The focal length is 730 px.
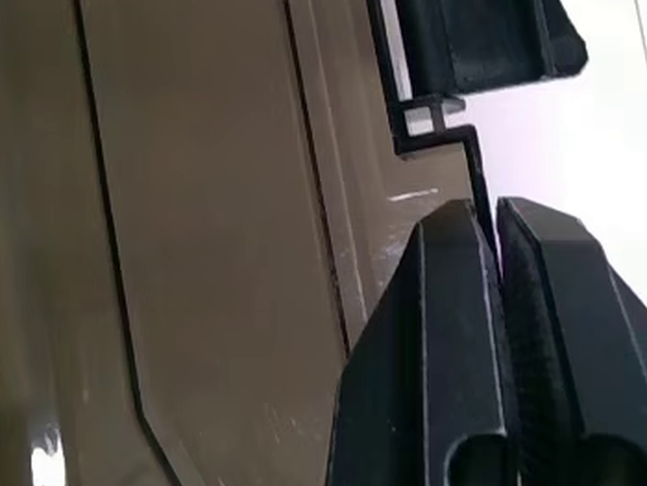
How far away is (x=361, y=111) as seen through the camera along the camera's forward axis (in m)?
0.113

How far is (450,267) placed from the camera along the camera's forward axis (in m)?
0.077

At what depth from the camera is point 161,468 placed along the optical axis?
0.395 feet

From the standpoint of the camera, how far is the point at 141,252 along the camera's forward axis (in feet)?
0.394

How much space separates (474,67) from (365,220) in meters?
0.029

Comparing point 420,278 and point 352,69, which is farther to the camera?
point 352,69

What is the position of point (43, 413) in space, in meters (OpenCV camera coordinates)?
(-0.044, 0.027, 0.123)

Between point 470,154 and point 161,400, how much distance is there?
62 millimetres

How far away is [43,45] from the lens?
4.73 inches

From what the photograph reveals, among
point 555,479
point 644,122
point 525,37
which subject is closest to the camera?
point 555,479

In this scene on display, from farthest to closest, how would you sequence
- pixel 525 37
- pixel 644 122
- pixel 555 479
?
pixel 644 122, pixel 525 37, pixel 555 479

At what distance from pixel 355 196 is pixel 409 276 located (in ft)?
0.125

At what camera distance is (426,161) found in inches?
4.34

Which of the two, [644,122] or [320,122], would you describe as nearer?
[320,122]

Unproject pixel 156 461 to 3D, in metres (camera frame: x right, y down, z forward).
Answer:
(-0.026, 0.034, 0.121)

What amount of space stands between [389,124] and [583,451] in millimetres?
64

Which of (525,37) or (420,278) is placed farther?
(525,37)

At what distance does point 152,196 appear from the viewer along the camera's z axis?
11.9 centimetres

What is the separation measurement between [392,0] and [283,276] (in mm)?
46

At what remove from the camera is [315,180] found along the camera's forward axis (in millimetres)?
117

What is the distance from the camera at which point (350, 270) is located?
0.114 metres

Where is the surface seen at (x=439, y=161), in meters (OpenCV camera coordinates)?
(0.018, -0.012, 0.110)
